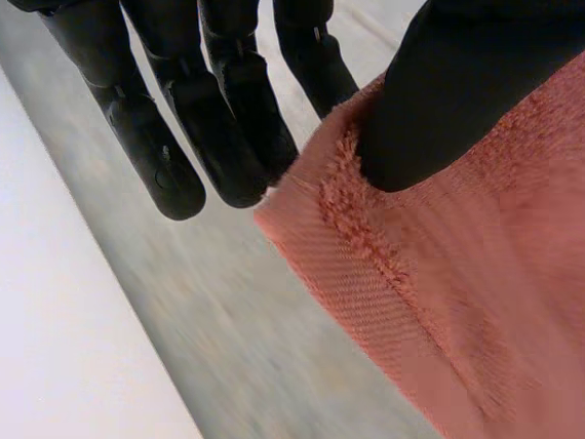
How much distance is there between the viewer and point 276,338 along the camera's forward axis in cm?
52.0

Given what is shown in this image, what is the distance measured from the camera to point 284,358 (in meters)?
0.51

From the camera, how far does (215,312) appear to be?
542 millimetres

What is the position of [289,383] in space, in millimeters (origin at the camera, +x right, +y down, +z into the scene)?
(-3, 203, 502)

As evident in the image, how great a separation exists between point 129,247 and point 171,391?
21.1 centimetres

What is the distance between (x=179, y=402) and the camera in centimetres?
51.2

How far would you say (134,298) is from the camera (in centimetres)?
56.4

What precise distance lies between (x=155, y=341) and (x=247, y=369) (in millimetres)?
134

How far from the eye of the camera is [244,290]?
54.5 cm

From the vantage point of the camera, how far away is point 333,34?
68.1 cm

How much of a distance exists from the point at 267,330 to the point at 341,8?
554 millimetres

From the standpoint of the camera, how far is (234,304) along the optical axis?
54.1 cm

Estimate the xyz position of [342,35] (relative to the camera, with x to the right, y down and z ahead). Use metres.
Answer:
(0.084, -0.313, 0.676)

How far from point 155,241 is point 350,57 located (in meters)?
0.43

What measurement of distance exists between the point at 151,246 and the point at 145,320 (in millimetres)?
105

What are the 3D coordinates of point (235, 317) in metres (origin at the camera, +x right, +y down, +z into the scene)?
(-0.076, 0.130, 0.536)

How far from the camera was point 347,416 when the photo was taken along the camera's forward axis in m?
0.48

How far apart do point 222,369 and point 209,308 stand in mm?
81
